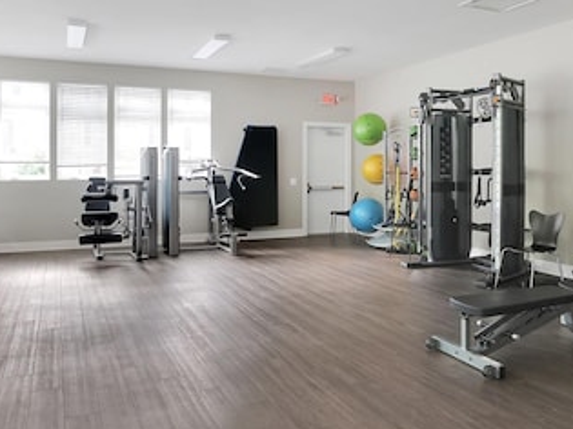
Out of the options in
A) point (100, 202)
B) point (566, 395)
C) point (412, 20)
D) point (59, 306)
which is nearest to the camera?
point (566, 395)

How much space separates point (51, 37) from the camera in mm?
5987

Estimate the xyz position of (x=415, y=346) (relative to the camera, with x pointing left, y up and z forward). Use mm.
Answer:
(-878, -885, 3643)

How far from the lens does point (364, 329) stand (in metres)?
4.00

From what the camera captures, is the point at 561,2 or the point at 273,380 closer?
the point at 273,380

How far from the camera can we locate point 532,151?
6.17 metres

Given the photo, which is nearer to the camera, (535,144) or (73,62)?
(535,144)

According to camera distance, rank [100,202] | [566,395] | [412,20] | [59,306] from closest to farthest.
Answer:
[566,395] → [59,306] → [412,20] → [100,202]

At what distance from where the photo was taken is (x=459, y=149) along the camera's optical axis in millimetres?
5997

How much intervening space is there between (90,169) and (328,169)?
4.17m

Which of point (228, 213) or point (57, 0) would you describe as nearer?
point (57, 0)

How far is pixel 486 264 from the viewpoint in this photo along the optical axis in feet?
19.7

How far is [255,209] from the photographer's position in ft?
29.2

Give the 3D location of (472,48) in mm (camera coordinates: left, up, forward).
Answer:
(-2489, 2262, 6817)

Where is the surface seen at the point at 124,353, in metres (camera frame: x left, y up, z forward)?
(1.08, -0.91, 3.45)

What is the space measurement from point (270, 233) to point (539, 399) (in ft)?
21.1

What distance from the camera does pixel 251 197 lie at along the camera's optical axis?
8840 millimetres

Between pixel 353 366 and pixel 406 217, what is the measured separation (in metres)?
4.47

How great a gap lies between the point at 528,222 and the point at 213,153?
4.80 m

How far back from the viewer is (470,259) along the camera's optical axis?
6114 millimetres

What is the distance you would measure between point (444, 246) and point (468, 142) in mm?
1245

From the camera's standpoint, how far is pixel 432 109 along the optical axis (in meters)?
5.87

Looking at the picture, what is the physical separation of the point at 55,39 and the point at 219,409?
208 inches
